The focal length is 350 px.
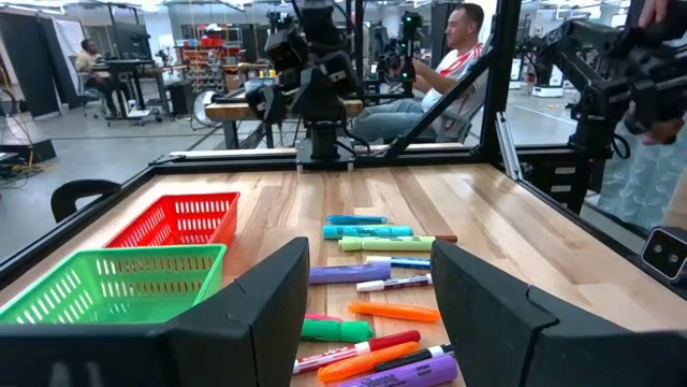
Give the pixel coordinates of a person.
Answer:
(451, 65)

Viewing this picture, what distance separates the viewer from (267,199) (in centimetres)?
61.8

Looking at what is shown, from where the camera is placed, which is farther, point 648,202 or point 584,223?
point 648,202

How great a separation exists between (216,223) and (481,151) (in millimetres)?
571

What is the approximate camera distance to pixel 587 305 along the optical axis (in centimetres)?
34.5

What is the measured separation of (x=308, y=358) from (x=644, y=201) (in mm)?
2757

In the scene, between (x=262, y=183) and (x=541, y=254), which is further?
(x=262, y=183)

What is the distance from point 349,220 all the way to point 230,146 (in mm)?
1510

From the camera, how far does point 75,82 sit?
4426mm

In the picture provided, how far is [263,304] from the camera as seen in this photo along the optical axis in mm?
64

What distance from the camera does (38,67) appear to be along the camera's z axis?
4261 millimetres

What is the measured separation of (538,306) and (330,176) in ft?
2.173

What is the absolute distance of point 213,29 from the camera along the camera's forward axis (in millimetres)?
4216

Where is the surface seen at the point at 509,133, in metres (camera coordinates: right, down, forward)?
(0.337, -0.131, 0.714)

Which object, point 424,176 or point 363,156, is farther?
point 363,156

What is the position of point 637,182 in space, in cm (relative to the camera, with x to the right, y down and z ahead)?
(189.7, -10.0, 224.1)

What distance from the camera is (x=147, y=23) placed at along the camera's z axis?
4.260m

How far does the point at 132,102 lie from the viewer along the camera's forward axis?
4577 millimetres
